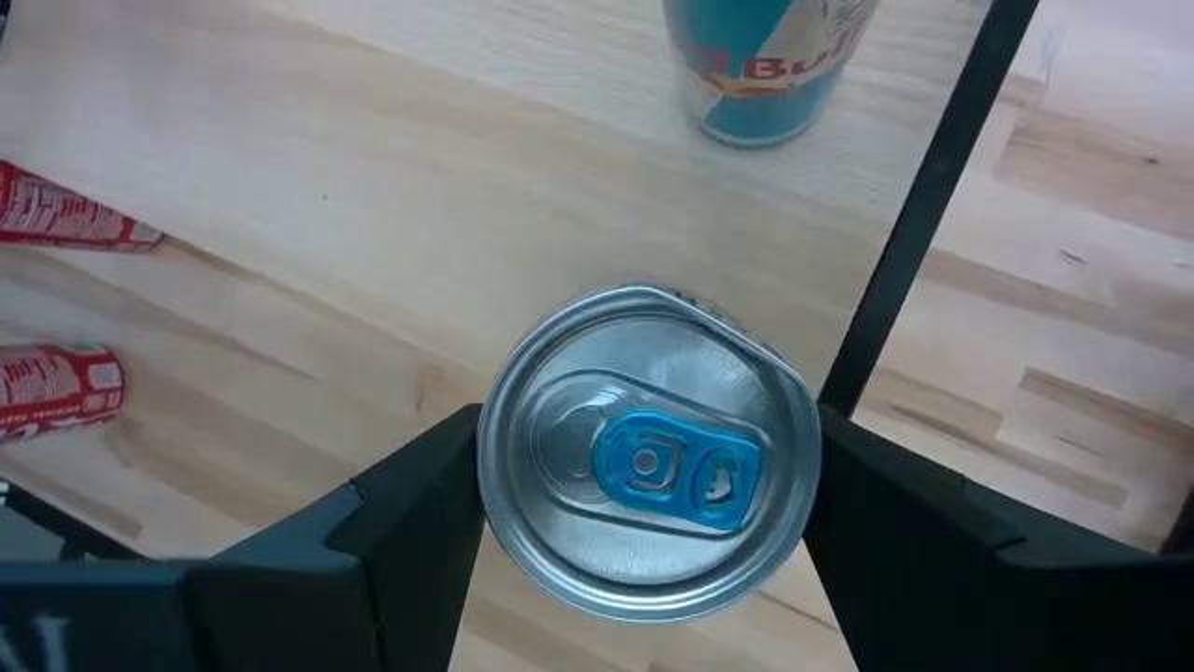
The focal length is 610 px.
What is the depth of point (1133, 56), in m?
0.311
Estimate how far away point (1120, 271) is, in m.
0.319
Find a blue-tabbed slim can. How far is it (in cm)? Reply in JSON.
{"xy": [765, 49], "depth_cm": 13.5}
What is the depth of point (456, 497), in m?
0.084
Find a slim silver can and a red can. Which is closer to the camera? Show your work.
Slim silver can: at (648, 432), depth ≈ 9.0 cm
Red can: at (60, 379), depth ≈ 41.7 cm
Depths: 9.0 < 41.7
Closer to the camera: slim silver can
